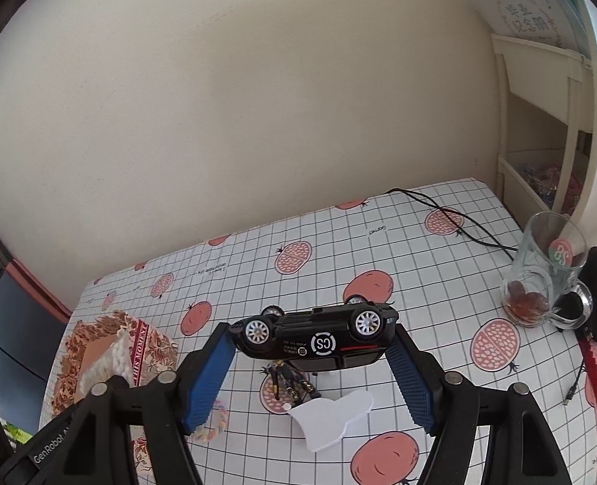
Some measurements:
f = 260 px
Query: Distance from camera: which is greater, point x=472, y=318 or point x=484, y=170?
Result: point x=484, y=170
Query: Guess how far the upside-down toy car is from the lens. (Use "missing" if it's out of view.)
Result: 9.1 centimetres
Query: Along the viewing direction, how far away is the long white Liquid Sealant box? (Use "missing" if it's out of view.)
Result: missing
